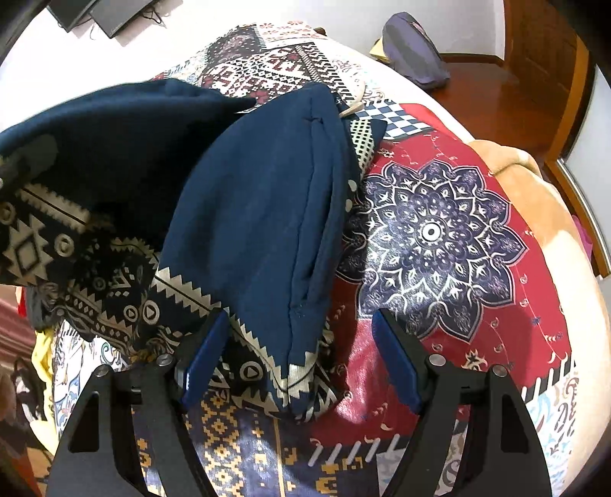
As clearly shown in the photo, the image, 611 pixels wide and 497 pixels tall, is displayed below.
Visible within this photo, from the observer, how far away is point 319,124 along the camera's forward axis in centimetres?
12.8

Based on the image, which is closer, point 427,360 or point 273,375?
point 427,360

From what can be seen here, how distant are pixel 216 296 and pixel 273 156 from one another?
8.2 centimetres

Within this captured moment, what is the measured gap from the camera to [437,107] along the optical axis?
0.743 feet

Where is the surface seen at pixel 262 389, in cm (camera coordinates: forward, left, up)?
(10.3, 1.8, -6.9)

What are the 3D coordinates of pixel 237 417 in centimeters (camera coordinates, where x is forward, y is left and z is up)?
(10.8, 3.5, -9.5)

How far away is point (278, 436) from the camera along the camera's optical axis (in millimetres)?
100

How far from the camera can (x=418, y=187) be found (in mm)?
129

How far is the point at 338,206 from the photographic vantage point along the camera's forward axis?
113mm

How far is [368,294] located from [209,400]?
114mm

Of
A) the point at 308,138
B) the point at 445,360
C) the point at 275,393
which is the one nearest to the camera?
the point at 445,360

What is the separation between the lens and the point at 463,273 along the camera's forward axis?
98 mm

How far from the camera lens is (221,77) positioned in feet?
0.97

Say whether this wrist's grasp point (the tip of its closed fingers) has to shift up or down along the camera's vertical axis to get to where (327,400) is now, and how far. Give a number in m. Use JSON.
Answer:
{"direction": "down", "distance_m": 0.035}

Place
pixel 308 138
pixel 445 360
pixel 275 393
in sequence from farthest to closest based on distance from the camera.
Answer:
1. pixel 308 138
2. pixel 275 393
3. pixel 445 360

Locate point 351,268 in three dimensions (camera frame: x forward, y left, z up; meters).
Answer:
(0.130, -0.030, -0.009)

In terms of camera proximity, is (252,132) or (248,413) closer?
(248,413)

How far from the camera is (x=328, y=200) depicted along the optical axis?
11.3 cm

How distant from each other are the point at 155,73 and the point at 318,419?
139.7cm

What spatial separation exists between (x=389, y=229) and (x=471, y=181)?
0.221ft

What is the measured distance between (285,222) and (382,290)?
0.200ft

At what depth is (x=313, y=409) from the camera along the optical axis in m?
0.09

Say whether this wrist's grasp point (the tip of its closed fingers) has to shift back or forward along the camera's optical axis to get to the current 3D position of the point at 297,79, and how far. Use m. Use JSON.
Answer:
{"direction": "forward", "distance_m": 0.150}

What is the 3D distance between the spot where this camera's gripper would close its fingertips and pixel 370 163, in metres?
0.11

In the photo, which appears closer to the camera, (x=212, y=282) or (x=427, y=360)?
(x=427, y=360)

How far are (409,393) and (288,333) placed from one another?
0.185 feet

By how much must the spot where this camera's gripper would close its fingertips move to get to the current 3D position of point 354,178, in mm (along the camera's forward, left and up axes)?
(3, -32, 80)
